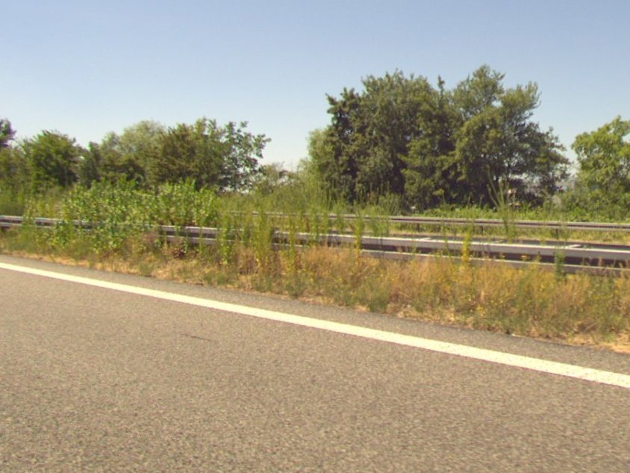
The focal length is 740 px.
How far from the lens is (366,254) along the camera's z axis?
11.1 meters

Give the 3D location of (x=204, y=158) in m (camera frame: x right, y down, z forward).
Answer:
(-8.21, -5.93, 59.37)

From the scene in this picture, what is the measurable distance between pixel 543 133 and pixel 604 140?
7.37 meters

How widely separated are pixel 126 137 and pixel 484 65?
4894cm

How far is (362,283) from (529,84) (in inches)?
1226

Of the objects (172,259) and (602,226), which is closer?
(172,259)

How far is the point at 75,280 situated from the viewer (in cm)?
1315

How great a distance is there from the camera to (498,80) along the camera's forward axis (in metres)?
39.5

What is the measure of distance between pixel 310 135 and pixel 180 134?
68.8 ft

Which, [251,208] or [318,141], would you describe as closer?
[251,208]

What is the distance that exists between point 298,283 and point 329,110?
118 ft

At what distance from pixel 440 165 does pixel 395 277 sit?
1178 inches

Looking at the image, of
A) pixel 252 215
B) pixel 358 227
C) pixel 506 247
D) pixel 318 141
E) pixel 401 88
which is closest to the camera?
pixel 506 247

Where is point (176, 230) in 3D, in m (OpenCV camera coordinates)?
(-2.59, -0.13, 15.17)

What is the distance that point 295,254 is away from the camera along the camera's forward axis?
1213 cm

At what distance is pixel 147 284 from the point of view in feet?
41.2

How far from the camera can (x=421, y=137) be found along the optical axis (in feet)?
136

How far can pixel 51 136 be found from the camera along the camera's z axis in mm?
84795

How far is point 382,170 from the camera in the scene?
140 ft

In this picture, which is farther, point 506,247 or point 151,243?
point 151,243

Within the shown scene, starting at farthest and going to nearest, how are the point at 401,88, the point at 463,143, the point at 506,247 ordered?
the point at 401,88 → the point at 463,143 → the point at 506,247

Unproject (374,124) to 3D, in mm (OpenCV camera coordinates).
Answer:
(3434, -6263, 42655)

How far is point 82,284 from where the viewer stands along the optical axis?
12.7m
